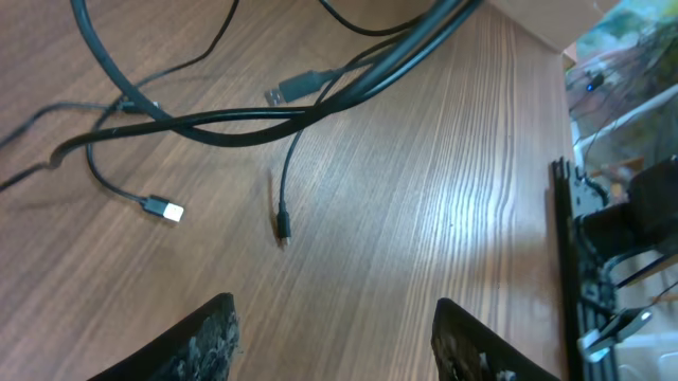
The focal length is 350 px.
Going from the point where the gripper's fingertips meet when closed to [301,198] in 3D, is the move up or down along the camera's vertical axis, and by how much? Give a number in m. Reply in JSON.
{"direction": "up", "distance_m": 0.027}

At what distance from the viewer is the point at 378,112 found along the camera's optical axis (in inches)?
17.94

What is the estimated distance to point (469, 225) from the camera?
0.43 m

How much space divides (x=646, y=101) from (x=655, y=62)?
0.770 feet

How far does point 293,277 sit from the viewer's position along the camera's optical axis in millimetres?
311

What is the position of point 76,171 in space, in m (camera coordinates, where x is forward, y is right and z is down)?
(0.277, -0.214, -0.016)

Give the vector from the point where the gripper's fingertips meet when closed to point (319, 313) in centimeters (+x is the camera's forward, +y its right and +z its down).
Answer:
(21.1, -1.7, 7.6)

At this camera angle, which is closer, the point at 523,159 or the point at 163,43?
the point at 163,43

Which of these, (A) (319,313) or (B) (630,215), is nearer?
(A) (319,313)

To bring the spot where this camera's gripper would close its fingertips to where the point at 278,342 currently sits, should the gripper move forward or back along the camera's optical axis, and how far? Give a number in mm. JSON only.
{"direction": "forward", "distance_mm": 187}

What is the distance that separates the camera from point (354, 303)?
0.32 metres

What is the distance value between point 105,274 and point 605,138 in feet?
9.09

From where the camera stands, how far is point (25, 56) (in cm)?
30.2

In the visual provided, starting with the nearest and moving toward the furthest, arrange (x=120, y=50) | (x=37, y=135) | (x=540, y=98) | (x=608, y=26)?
(x=37, y=135), (x=120, y=50), (x=540, y=98), (x=608, y=26)

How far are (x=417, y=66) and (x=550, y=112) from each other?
0.31 metres

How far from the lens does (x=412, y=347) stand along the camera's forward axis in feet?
1.07

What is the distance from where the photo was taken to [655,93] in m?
2.01

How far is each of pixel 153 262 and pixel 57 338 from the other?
7.3 centimetres

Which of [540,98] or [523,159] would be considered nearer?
[523,159]

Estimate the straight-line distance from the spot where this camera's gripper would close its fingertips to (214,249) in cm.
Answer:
22.6

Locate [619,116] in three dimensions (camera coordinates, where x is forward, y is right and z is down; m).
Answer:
(2.185, 1.799, -0.480)

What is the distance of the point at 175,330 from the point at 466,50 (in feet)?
2.25

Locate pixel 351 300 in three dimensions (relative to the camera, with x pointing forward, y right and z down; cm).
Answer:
(32.4, 1.1, 10.3)

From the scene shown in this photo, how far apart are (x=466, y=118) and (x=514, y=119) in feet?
0.39

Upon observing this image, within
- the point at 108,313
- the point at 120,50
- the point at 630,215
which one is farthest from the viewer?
the point at 630,215

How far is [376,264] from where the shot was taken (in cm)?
35.3

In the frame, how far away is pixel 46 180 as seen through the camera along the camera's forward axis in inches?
10.47
